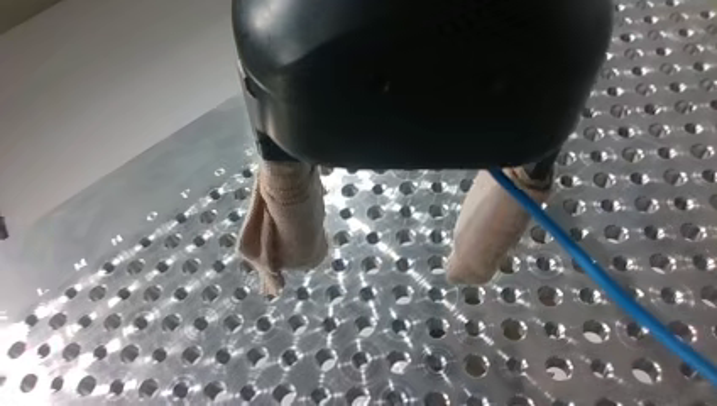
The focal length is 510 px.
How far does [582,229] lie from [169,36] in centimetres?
181.5

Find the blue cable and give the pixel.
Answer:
[609,286]

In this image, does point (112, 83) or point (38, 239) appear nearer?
point (38, 239)

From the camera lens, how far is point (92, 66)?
1.722 metres

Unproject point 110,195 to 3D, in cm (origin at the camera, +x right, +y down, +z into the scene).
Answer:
(-13.7, -1.3, 27.9)

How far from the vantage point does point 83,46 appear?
5.946ft

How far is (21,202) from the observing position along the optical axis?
1.373 meters

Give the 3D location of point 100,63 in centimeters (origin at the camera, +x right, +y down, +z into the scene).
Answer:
(-88.0, -51.9, 172.1)

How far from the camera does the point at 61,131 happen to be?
1.528 meters

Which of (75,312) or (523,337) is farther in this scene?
(75,312)

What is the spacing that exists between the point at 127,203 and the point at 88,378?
9.5 cm

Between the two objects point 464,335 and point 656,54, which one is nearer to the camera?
point 464,335

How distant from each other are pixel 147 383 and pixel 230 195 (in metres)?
0.097

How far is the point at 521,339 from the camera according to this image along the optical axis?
19.0cm

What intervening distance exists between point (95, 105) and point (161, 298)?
1577 mm

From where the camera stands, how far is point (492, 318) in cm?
19.7

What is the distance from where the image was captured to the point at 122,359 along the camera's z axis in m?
0.217

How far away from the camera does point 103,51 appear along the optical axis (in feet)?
5.790
